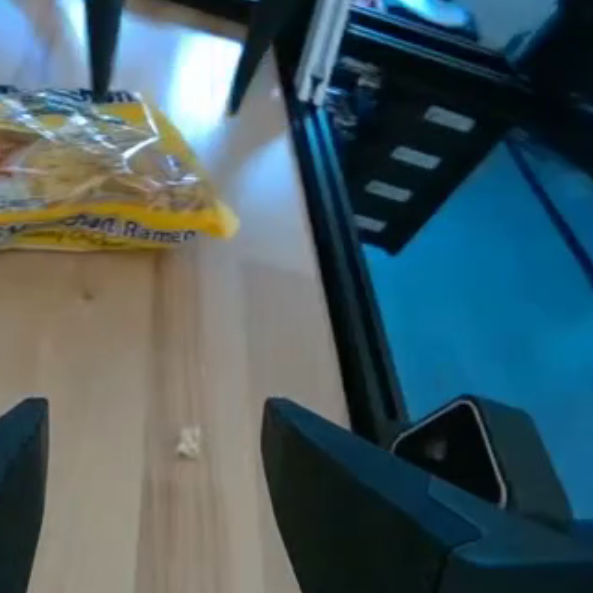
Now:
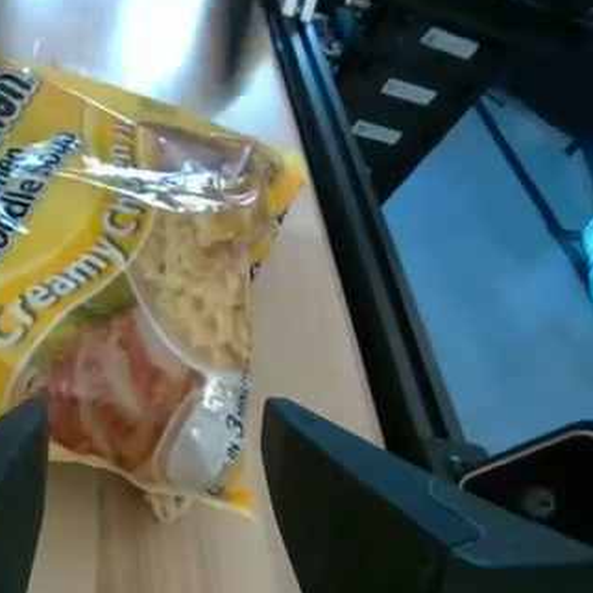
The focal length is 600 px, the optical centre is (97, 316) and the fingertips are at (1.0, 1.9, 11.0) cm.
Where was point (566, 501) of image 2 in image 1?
[453, 452]
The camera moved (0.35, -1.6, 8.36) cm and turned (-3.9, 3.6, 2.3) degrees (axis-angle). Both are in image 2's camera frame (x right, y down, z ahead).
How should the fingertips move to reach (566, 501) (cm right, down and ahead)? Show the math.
Match in image 1: (453, 452)
Lens distortion: small
With the camera's turn undone = (453, 452) rotated by (3.9, -3.6, -2.3) degrees = (404, 393)
Parallax in x = 404 − 566 = -162 px
Pixels from centre = 404 − 97 = 307 px
Depth = (focal length × move right − pixels from centre × move ahead) / parallax = (600 × 0.35 − 307 × 8.36) / (-162) = (210 − 2566.52) / (-162) = -2356.52 / (-162) = 14.5 cm
Right of the camera ≈ 11.5 cm
Down from the camera ≈ 4.6 cm
Offset = (right, down, depth) − fingertips = (11.5, 4.6, 14.5) − (1.0, 1.9, 11.0) = (10.5, 2.7, 3.5) cm
Between the fingers? no
